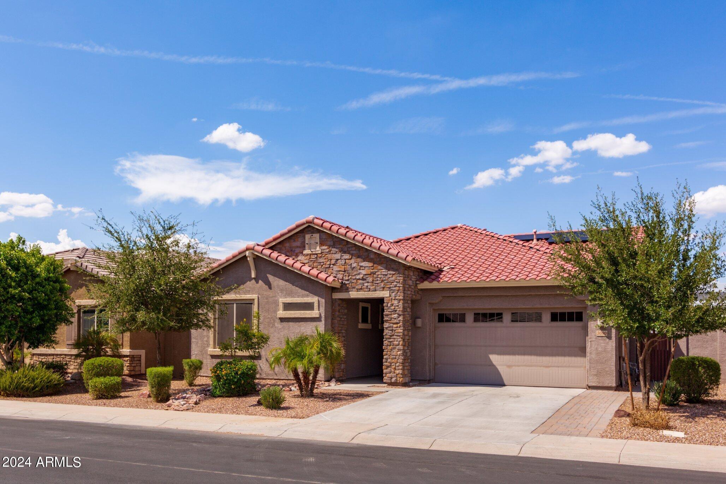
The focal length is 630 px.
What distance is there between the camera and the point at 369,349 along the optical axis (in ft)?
75.0

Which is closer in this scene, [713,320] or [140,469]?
[140,469]

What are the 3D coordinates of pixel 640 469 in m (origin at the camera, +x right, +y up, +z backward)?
(4.28, -3.51, -9.70)

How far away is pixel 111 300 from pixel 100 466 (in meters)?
9.52

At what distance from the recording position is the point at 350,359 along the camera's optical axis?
21375mm

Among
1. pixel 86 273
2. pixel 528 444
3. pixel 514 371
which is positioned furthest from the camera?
pixel 86 273

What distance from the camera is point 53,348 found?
23.7m

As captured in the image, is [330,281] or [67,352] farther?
[67,352]

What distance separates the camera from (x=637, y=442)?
1155 centimetres

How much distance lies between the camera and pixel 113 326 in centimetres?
1886

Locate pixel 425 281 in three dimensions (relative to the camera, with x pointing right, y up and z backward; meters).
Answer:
(2.03, -1.28, -20.50)

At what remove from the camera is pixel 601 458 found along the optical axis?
1041 cm

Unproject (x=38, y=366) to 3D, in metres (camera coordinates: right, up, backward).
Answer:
(-9.95, -3.83, -19.28)

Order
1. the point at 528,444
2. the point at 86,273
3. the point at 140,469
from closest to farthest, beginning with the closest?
the point at 140,469 < the point at 528,444 < the point at 86,273

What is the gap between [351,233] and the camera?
67.2 feet

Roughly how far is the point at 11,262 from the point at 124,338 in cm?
491

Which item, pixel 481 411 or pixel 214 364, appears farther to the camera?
pixel 214 364

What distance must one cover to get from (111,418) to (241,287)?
722 centimetres

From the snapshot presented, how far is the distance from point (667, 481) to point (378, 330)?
15.3m

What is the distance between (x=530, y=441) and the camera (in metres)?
11.7

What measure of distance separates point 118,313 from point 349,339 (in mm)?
7428

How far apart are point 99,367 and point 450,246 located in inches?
497

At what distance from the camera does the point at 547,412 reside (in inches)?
581
